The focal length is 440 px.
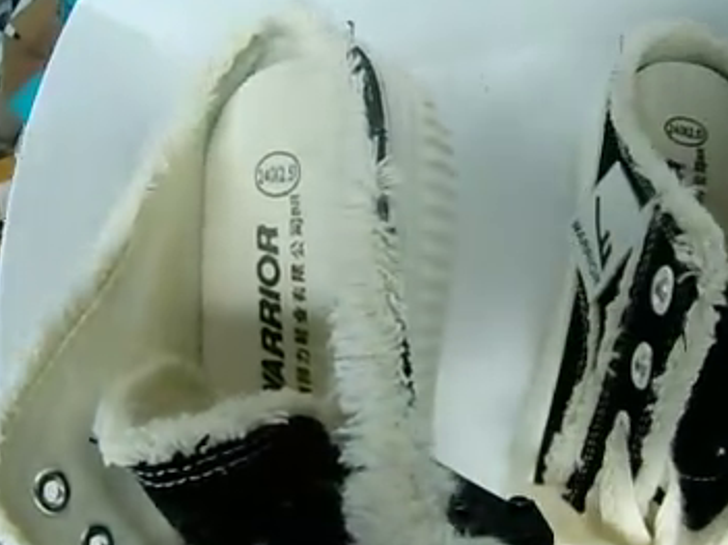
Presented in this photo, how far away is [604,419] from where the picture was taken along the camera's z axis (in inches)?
4.01

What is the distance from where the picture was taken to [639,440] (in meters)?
0.08

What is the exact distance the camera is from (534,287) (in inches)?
6.86

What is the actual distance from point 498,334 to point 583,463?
7.7 cm

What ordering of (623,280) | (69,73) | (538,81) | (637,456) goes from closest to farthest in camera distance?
1. (637,456)
2. (623,280)
3. (69,73)
4. (538,81)

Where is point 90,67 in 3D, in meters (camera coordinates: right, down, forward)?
(-0.122, -0.093, 0.151)

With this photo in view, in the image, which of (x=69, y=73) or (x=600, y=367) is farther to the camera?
(x=69, y=73)

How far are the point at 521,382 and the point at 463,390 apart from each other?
0.083 ft

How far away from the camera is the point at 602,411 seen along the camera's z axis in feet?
0.34

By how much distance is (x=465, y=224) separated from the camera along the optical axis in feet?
0.62

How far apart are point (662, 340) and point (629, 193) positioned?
0.05m

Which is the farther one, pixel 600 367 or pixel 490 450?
pixel 490 450

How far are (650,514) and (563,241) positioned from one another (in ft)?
0.39

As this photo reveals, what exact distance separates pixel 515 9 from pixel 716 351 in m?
0.16

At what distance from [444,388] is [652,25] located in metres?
0.18

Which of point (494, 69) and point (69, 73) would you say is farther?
point (494, 69)

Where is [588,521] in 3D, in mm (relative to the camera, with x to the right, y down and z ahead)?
(58, 65, 91)

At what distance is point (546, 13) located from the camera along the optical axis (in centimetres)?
16.1

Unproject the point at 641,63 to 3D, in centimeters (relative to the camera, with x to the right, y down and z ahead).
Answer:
(10.7, -8.6, 13.3)

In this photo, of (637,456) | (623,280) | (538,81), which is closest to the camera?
(637,456)

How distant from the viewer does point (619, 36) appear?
0.17 m

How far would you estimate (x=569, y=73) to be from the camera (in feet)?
0.59

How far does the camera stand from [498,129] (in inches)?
7.50
